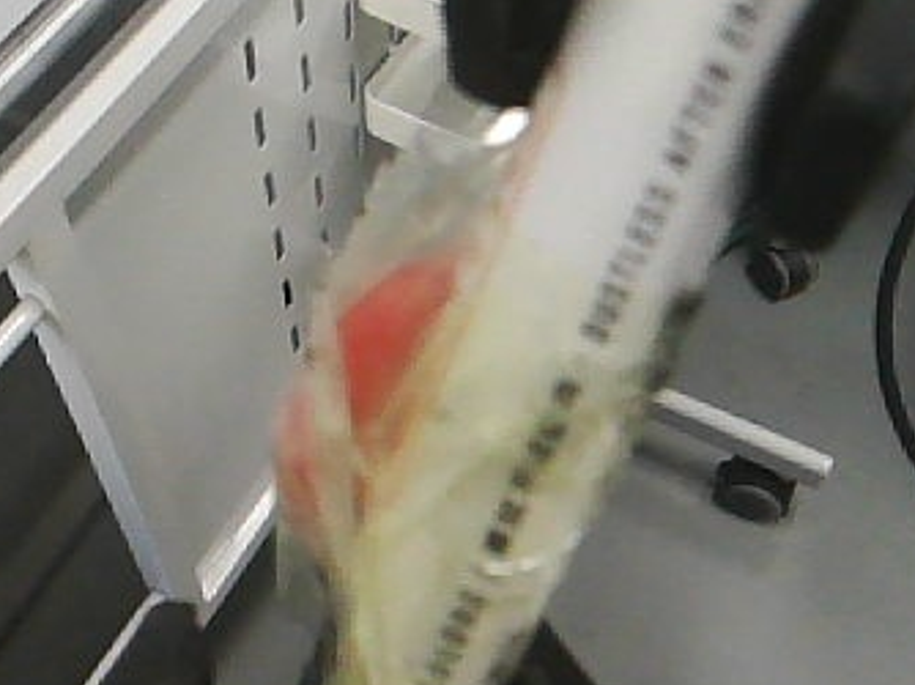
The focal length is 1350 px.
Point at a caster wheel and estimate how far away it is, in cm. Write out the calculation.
Pixel: (754, 494)
Edge pixels: (716, 477), (789, 507)
Span in pixels = √((789 − 716)² + (507 − 477)²) = 79 px
Physical span ≈ 6.8 cm
Distance = focal length × physical span ÷ span in pixels = 1350 × 6.8 ÷ 79 = 116.2 cm
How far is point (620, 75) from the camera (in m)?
0.075
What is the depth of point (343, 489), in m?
0.087
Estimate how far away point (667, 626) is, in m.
1.200
